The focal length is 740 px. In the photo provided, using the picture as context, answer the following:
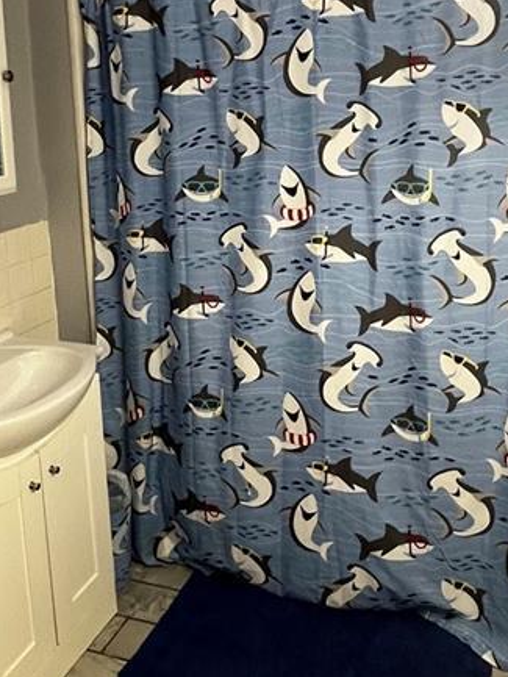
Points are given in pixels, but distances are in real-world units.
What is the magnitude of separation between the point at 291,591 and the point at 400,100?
5.09 ft

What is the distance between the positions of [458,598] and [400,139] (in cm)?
134

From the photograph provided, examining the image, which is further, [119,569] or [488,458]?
[119,569]

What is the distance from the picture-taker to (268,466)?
93.2 inches

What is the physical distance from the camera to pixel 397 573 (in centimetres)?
233

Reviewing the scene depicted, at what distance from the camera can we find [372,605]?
2388 mm

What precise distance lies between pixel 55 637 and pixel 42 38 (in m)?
1.72

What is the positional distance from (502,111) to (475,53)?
0.16 m

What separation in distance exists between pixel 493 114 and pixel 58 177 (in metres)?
1.31

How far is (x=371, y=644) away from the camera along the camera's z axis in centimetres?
227

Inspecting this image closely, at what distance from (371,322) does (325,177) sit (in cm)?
43

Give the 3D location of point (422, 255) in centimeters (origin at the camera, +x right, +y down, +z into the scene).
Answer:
(46, -23, 200)

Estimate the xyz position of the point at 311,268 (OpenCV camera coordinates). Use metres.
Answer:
(0.17, -0.20, 2.12)

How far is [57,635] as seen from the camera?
6.94 feet

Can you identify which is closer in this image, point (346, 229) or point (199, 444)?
point (346, 229)

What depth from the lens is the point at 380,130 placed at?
194 centimetres

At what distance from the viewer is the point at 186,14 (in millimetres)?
2011

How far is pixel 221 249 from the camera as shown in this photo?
2.20 meters

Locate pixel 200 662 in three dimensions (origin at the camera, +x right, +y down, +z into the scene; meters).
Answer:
(-0.15, 0.90, 2.22)

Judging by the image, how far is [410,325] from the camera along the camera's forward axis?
2.08 meters
